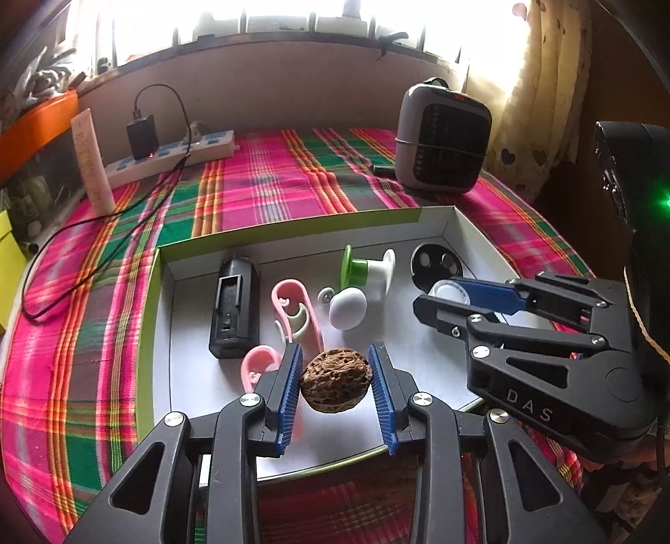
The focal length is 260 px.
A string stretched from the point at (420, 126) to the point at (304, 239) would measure 0.179 m.
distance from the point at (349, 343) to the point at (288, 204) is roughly 0.156 m
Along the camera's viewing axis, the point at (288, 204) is 0.243 m out.
